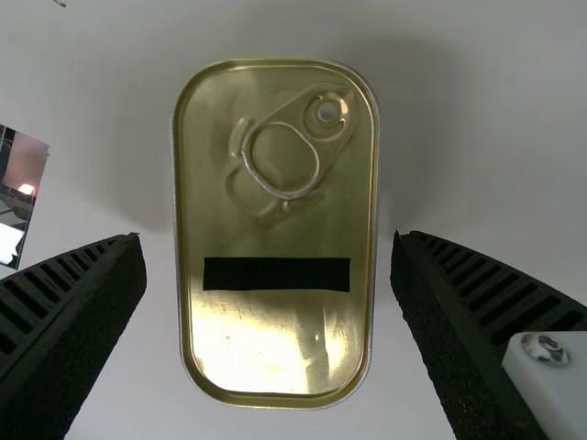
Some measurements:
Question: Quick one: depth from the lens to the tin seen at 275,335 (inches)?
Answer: 4.5 in

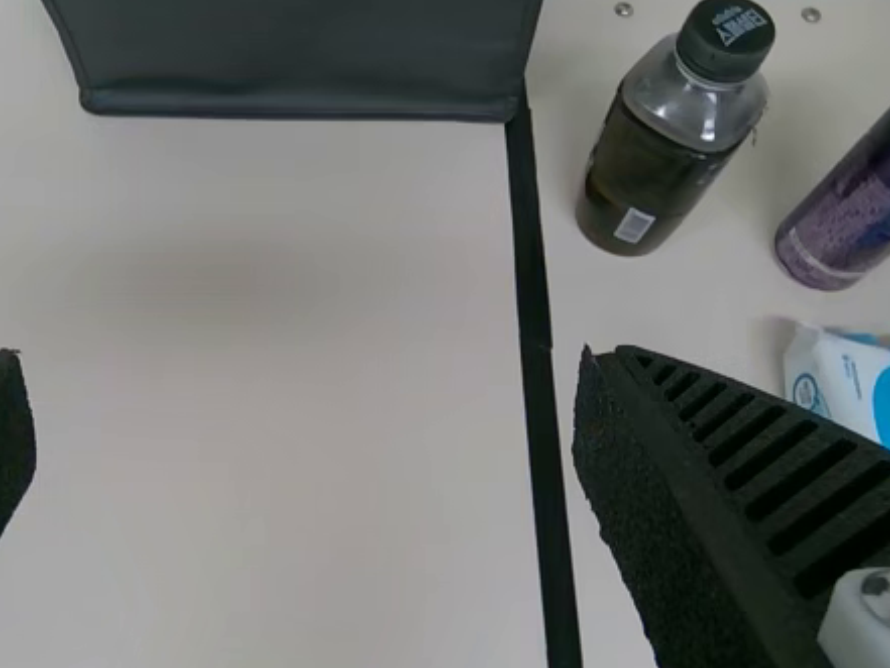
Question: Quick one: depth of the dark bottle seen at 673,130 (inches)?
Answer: 15.8 in

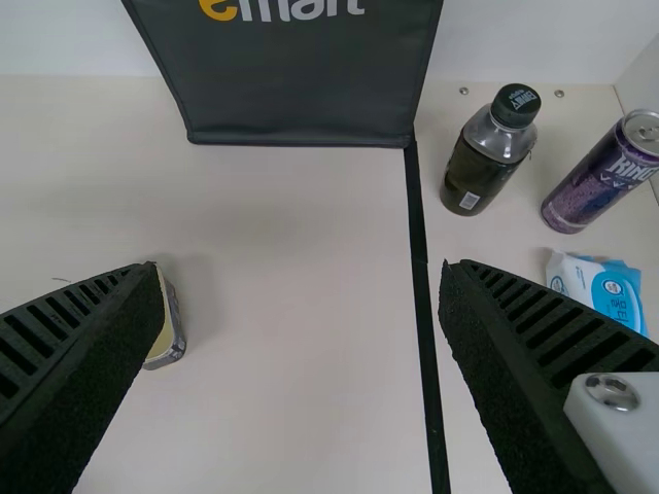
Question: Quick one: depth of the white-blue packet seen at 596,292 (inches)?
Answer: 16.6 in

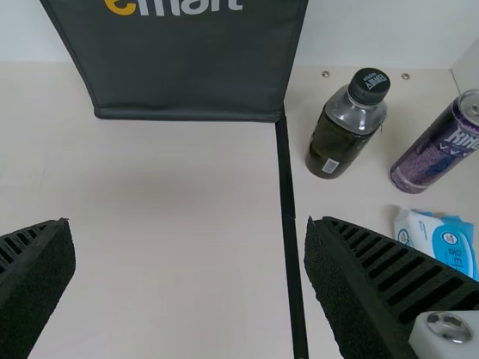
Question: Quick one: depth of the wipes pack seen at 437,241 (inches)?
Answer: 16.6 in

